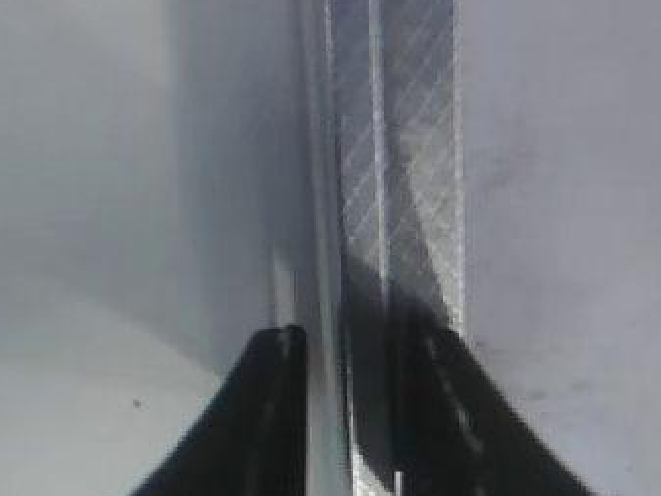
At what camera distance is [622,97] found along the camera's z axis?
12.4 cm

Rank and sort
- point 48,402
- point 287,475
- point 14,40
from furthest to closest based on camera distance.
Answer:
point 48,402
point 14,40
point 287,475

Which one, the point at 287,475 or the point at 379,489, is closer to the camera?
the point at 287,475

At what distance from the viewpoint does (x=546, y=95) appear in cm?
12.2

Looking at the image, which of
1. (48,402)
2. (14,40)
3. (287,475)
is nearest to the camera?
(287,475)

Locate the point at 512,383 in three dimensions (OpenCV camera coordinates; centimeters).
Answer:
(2.6, 1.9, 13.9)

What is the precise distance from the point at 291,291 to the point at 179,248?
18 mm

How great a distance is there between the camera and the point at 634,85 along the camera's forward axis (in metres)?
0.124

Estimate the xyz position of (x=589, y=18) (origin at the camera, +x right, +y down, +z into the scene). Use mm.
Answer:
(33, -29, 119)

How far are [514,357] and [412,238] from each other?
0.025 m

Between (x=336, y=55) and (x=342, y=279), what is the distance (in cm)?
2.9

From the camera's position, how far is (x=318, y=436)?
139 mm

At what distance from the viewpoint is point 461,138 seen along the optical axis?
12.2 cm

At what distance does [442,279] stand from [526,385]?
0.023 meters

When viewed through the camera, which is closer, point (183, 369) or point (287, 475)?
point (287, 475)

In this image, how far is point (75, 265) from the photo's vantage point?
137mm

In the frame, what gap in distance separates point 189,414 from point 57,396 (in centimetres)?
1.9

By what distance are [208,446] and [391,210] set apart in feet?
0.143

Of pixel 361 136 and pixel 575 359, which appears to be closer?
pixel 361 136

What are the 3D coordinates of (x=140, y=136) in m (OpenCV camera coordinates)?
(-0.026, -0.015, 0.131)

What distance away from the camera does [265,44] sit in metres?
0.123

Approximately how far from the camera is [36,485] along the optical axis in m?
0.149

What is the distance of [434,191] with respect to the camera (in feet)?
0.404
